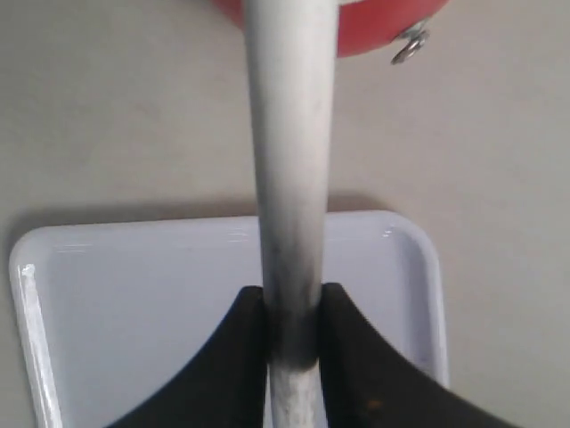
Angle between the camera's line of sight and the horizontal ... 77 deg
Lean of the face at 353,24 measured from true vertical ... 15 deg
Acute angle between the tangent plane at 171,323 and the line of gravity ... 88 deg
